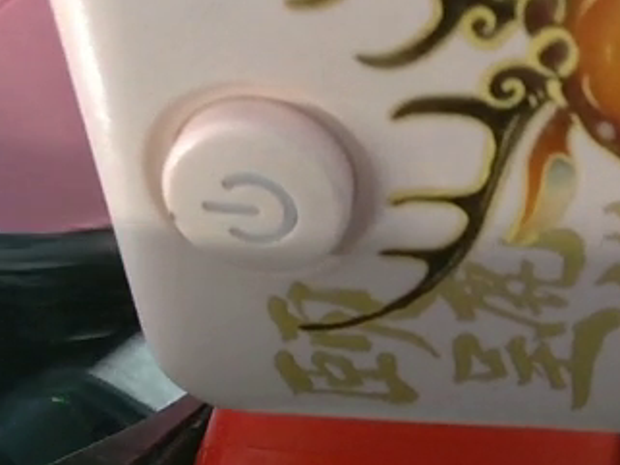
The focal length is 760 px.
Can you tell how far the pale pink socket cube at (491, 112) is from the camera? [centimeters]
5.6 cm
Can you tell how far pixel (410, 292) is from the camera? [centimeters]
6.7 cm
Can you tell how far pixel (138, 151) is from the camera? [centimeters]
6.6 cm
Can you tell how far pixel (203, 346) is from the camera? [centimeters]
7.5 cm
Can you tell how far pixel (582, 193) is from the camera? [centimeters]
5.8 cm
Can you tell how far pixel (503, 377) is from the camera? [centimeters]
7.1 cm
